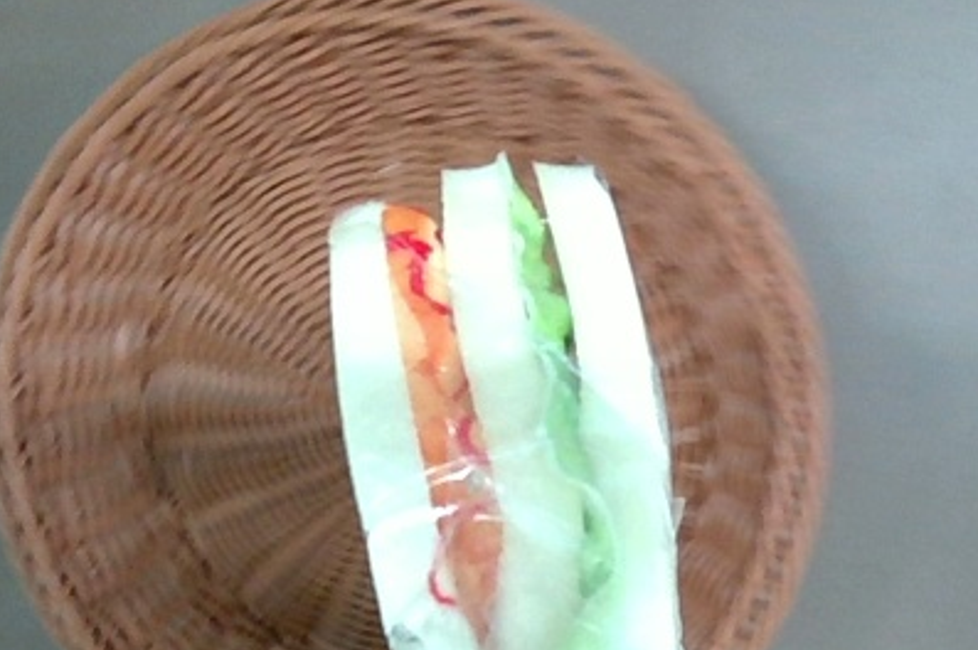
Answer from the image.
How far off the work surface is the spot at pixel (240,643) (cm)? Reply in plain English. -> Relative to the work surface, the height of the spot at pixel (240,643) is 2.1 centimetres.
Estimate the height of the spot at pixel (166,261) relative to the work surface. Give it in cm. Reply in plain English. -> Relative to the work surface, the height of the spot at pixel (166,261) is 1.5 centimetres.
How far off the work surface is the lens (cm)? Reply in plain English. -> The lens's height over the work surface is 36.8 centimetres.
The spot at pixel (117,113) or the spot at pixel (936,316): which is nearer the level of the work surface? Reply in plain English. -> Of the spot at pixel (117,113) and the spot at pixel (936,316), the spot at pixel (936,316) is lower.
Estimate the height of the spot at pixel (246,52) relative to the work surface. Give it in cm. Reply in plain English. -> Measured up from the work surface, the spot at pixel (246,52) is at 5.1 centimetres.
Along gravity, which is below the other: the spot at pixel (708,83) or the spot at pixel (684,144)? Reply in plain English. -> The one that's lower is the spot at pixel (708,83).
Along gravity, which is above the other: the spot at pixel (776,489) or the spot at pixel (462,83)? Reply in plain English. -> The one that's higher is the spot at pixel (776,489).
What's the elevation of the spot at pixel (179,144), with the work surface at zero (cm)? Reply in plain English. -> Measured up from the work surface, the spot at pixel (179,144) is at 3.7 centimetres.
